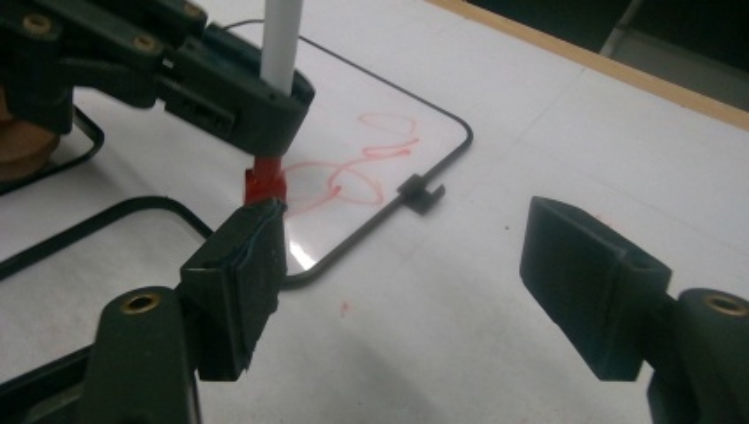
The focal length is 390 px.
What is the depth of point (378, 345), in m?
0.14
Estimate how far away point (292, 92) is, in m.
0.13
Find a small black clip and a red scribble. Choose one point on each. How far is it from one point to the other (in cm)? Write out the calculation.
Small black clip: pixel (419, 198), depth ≈ 19.1 cm
Red scribble: pixel (396, 126), depth ≈ 23.0 cm
Gap in the image plane ≈ 4.6 cm
Depth gap = 23.0 − 19.1 = 3.9 cm
Straight-line distance = √(gap in the image plane² + depth gap²) = √(4.6² + 3.9²) = 6.0 cm
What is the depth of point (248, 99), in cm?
11.8
